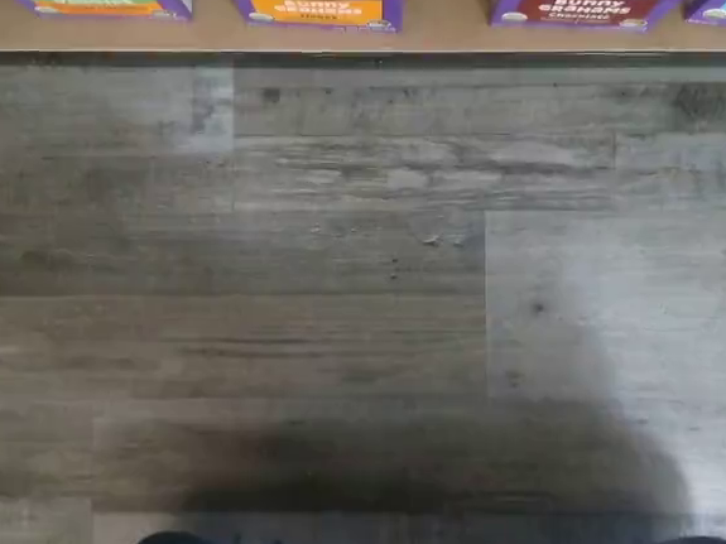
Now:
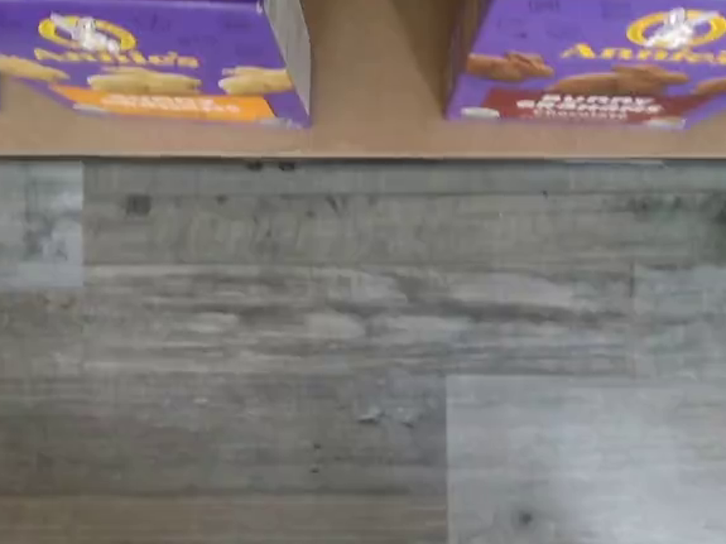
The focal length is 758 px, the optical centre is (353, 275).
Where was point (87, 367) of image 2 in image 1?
[236, 207]
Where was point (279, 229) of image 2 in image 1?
[369, 110]
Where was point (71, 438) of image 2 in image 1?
[226, 256]
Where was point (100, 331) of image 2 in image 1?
[245, 182]
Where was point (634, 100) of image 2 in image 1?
[612, 2]
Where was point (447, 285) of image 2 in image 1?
[486, 149]
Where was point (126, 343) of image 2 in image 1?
[263, 191]
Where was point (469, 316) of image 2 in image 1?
[500, 171]
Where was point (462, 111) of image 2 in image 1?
[503, 16]
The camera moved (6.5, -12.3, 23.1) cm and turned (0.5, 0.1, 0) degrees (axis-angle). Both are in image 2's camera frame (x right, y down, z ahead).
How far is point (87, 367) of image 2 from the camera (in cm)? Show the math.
Same point in image 1: (236, 207)
Lens distortion: small
Without the rotation = (236, 207) rotated by (-0.5, -0.1, 0) degrees = (235, 214)
Parallax in y = 214 − 367 = -153 px
Pixels from centre = 214 − 275 = -61 px
Depth = (focal length × move down − pixels from centre × move ahead) ÷ parallax = (758 × (-12.3) − (-61) × 23.1) ÷ (-153) = (-9323.4 − (-1409.1)) ÷ (-153) = -7914.3 ÷ (-153) = 51.7 cm
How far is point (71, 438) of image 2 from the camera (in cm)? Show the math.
Same point in image 1: (226, 256)
Lens distortion: small
Without the rotation = (226, 256) rotated by (-0.5, -0.1, 0) degrees = (225, 263)
Parallax in y = 263 − 438 = -175 px
Pixels from centre = 263 − 275 = -12 px
Depth = (focal length × move down − pixels from centre × move ahead) ÷ parallax = (758 × (-12.3) − (-12) × 23.1) ÷ (-175) = (-9323.4 − (-277.2)) ÷ (-175) = -9046.2 ÷ (-175) = 51.7 cm
